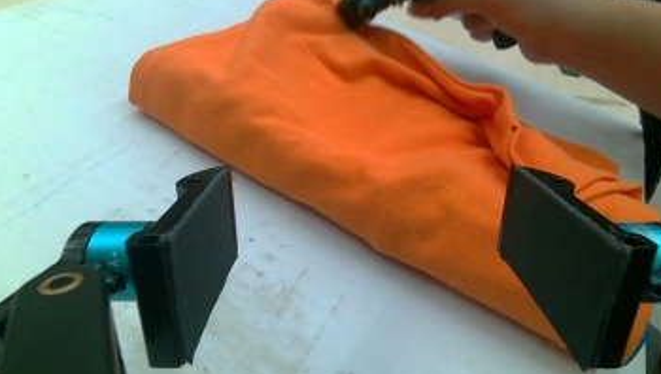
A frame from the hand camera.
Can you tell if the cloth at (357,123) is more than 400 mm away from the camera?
Nope.
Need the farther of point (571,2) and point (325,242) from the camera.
point (571,2)
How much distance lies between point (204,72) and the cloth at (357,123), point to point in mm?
100
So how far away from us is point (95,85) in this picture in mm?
287
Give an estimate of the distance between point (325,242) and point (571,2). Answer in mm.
233
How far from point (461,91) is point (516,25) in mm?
72
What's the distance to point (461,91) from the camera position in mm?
278
